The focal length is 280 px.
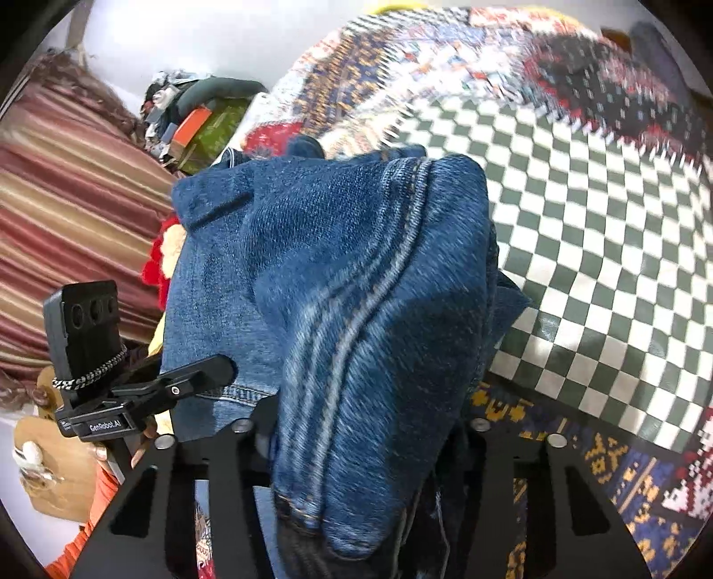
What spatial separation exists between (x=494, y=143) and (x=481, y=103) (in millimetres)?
43

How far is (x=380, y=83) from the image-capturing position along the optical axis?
0.292 m

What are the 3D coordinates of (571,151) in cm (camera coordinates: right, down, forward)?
(14.8, -10.4, 12.6)

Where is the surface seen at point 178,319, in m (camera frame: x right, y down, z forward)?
(-0.115, 0.012, 0.146)

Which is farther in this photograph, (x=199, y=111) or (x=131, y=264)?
(x=131, y=264)

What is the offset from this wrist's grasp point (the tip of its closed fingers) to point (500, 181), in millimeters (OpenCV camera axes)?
(90, -114, 19)

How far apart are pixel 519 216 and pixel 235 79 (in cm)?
164.7

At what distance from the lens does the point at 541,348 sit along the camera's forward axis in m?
0.123

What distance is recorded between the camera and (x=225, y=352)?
0.138 meters

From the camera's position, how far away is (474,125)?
0.156 m

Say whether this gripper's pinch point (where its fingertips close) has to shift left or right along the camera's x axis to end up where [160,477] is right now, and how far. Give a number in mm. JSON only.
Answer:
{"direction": "left", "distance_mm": 54}

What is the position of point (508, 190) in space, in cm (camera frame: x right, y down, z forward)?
(9.5, -7.0, 14.6)

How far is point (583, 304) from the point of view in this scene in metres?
0.113

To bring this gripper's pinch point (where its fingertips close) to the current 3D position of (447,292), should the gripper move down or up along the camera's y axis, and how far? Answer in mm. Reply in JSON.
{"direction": "up", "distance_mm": 38}

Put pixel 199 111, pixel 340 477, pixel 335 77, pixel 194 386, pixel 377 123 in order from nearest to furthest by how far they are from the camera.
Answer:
pixel 340 477, pixel 194 386, pixel 377 123, pixel 335 77, pixel 199 111

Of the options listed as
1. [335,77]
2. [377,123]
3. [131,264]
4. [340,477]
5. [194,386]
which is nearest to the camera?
[340,477]

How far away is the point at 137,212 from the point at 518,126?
1908 mm

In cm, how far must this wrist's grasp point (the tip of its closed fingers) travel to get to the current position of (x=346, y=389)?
7.3

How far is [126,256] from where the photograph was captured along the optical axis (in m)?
1.202

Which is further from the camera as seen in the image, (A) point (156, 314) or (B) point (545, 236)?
(A) point (156, 314)

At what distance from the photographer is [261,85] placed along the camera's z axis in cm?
115.1

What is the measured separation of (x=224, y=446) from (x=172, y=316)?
123 millimetres

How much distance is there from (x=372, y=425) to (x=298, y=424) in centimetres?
1.9

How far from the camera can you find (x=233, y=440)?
68 mm

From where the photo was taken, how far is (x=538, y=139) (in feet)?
0.450

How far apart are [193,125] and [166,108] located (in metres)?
0.246
